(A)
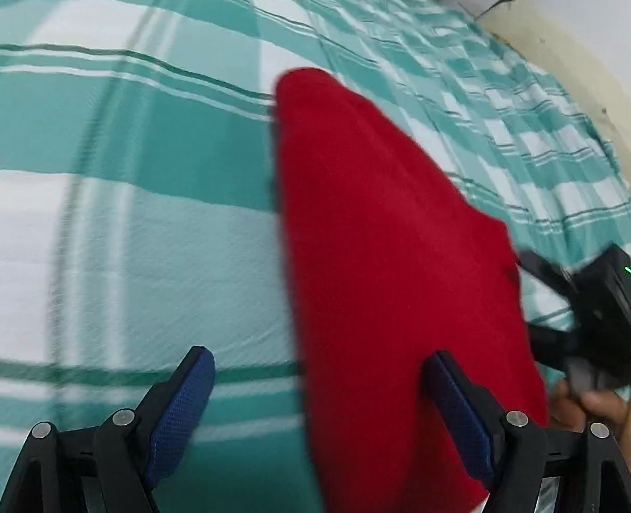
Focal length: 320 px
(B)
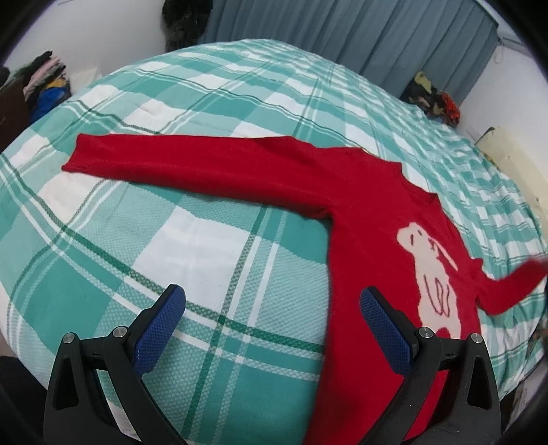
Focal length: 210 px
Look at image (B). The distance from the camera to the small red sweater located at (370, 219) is 228mm.
